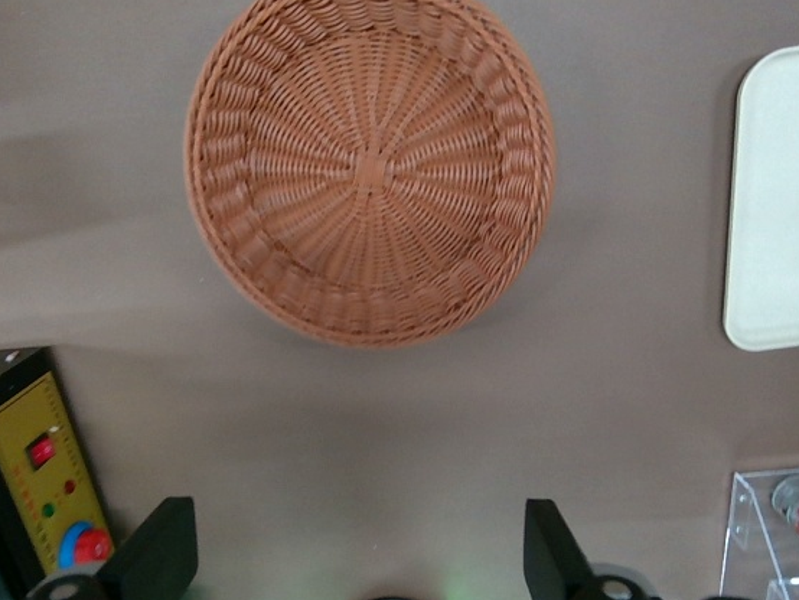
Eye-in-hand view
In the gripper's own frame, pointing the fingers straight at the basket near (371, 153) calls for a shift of 1 inch left and 6 inches up.
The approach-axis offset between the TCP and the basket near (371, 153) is 13 inches.
